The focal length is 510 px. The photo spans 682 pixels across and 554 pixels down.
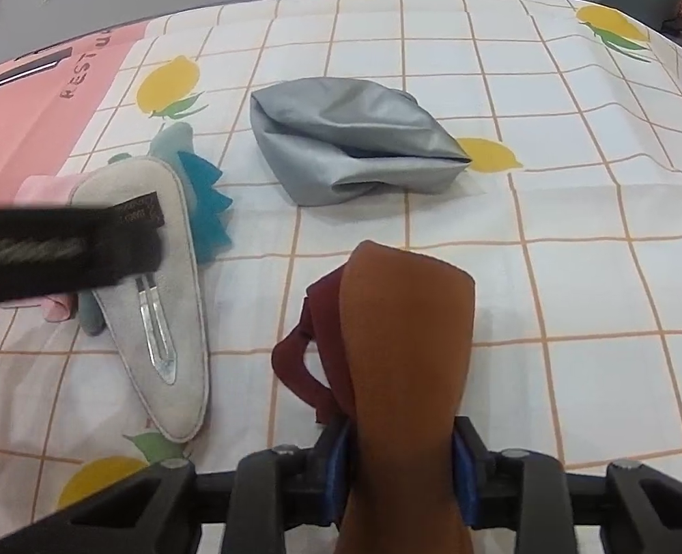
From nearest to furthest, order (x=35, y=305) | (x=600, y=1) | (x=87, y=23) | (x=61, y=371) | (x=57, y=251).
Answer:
1. (x=57, y=251)
2. (x=61, y=371)
3. (x=35, y=305)
4. (x=600, y=1)
5. (x=87, y=23)

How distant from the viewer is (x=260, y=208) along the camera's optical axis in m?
0.232

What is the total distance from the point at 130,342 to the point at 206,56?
0.775ft

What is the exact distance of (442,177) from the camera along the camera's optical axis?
0.208 meters

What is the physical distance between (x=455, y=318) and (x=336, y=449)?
0.161 feet

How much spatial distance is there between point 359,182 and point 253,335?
0.241 ft

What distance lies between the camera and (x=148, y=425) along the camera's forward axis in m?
0.174

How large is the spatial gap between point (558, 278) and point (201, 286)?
0.143 m

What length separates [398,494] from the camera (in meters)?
0.107

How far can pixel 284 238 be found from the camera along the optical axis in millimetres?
219

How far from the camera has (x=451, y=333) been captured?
0.126 meters

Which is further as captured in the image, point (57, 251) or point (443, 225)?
point (443, 225)

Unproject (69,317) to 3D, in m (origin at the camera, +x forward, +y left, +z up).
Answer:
(0.208, 0.123, -0.016)

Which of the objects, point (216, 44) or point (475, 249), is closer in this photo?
point (475, 249)

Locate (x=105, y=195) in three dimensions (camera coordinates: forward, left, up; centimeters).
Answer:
(19.7, 9.9, 3.5)

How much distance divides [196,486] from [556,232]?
0.573ft

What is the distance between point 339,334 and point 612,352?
10.4cm

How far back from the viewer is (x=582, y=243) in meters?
0.196

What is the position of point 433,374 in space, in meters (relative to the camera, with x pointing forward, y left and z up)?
(0.120, -0.022, -0.023)

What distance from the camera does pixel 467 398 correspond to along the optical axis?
16.5 cm

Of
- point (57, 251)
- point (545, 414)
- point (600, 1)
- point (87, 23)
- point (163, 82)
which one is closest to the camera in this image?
point (57, 251)

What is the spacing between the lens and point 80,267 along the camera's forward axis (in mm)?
125

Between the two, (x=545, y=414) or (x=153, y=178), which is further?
(x=153, y=178)
